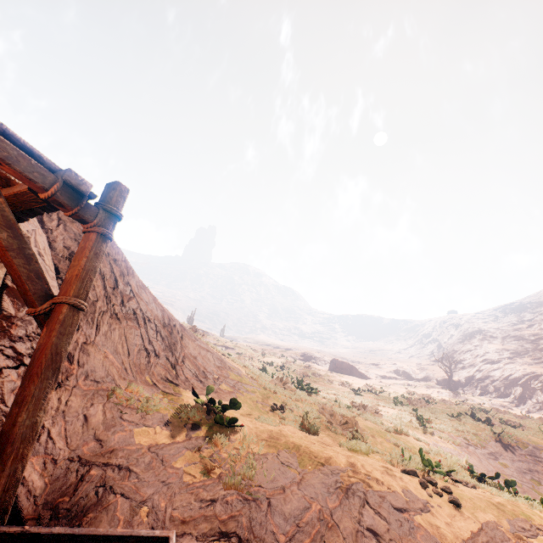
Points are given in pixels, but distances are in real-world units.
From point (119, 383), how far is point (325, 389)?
18502mm

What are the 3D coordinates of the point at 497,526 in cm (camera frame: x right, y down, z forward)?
(303, 342, 364)

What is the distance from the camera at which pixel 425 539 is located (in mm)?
3193

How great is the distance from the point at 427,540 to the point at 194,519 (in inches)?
108

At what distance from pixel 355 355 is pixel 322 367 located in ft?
89.8

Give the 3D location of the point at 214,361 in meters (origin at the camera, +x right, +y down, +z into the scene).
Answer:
(-1.85, 2.89, 8.76)

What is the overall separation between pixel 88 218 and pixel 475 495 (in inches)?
269

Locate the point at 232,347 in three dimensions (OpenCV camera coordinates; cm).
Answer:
(-560, 1102, 3941)

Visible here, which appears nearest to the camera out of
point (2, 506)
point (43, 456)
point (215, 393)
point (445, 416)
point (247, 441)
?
point (2, 506)

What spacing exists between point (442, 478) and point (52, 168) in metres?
7.35

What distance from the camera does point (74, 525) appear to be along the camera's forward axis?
10.1ft

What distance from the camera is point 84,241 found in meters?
3.20

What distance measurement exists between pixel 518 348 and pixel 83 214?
6998cm

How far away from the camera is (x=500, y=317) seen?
70.1 m

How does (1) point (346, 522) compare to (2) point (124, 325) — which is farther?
(2) point (124, 325)

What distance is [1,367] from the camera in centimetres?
359

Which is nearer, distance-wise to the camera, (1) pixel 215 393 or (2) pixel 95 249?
(2) pixel 95 249

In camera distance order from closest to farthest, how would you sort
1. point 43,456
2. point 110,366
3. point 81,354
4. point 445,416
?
point 43,456
point 81,354
point 110,366
point 445,416

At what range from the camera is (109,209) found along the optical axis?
331 cm

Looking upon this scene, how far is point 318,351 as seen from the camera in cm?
6681

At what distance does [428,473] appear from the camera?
477 centimetres

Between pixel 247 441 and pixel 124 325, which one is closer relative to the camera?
pixel 247 441

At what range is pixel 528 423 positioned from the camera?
22.9m
